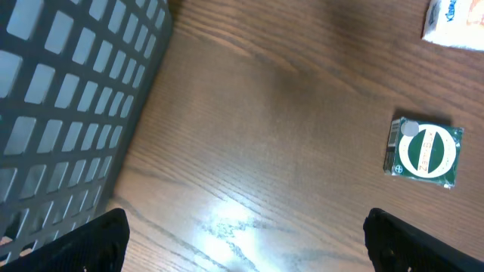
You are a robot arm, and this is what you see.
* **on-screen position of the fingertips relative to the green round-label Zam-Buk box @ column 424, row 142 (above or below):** Below.
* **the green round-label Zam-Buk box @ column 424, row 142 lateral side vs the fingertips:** Right.
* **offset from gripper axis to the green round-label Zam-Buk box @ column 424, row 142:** 19 cm right; 5 cm down.
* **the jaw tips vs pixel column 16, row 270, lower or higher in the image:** Higher.
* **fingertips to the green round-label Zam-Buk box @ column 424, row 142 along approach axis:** 16 cm.
